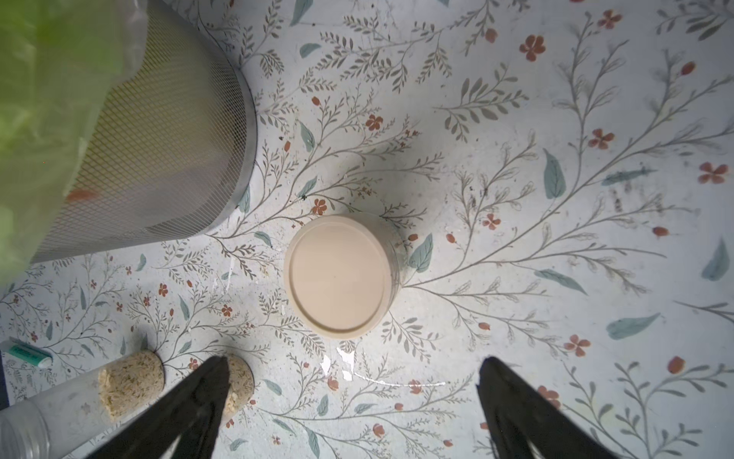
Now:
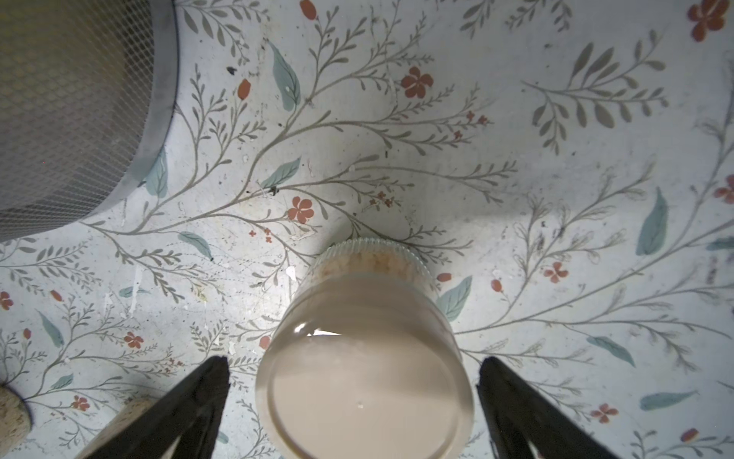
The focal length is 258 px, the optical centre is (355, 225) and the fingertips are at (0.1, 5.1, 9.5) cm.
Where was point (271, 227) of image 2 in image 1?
[303, 220]
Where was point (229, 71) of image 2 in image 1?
[280, 139]
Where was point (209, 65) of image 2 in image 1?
[271, 138]
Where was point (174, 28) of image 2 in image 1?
[255, 125]
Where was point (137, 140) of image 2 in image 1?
[235, 182]
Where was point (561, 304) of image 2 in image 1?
[503, 246]
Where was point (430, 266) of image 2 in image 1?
[401, 230]
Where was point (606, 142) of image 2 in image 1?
[496, 128]
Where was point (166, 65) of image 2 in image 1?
[251, 142]
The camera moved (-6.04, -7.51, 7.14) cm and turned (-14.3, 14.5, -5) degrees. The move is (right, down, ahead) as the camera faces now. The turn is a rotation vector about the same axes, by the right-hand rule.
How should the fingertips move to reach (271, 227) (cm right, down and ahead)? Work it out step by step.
Match in image 1: (303, 220)
Lens distortion: small
With the camera's turn undone = (303, 220) rotated by (14.3, -14.5, 5) degrees = (229, 142)
Parallax in y = 142 - 227 = -85 px
Pixels from centre = 142 - 225 = -83 px
Depth = (focal length × move down - pixels from centre × move ahead) / parallax = (258 × (-7.51) - (-83) × 7.14) / (-85) = (-1937.58 - (-592.62)) / (-85) = -1344.96 / (-85) = 15.8 cm
Right of the camera = (x - centre x) × depth / focal length = (271 - 355) × 15.8 / 258 = -5.1 cm
Down from the camera = (y - centre y) × depth / focal length = (227 - 225) × 15.8 / 258 = 0.1 cm
From the fingertips = (right, down, depth) - fingertips = (-5.1, 0.1, 15.8) - (0.1, 5.1, 9.5) = (-5.2, -5.0, 6.3) cm
Would closing now pinch that exact spot? no
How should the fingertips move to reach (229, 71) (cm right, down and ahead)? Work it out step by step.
Match in image 1: (280, 139)
Lens distortion: small
With the camera's turn undone = (280, 139) rotated by (14.3, -14.5, 5) degrees = (198, 30)
Parallax in y = 30 - 71 = -41 px
Pixels from centre = 30 - 225 = -195 px
Depth = (focal length × move down - pixels from centre × move ahead) / parallax = (258 × (-7.51) - (-195) × 7.14) / (-41) = (-1937.58 - (-1392.3)) / (-41) = -545.28 / (-41) = 13.3 cm
Right of the camera ≈ -6.6 cm
Down from the camera ≈ -7.4 cm
From the fingertips = (right, down, depth) - fingertips = (-6.6, -7.4, 13.3) - (0.1, 5.1, 9.5) = (-6.7, -12.5, 3.8) cm
Would closing now pinch that exact spot? no
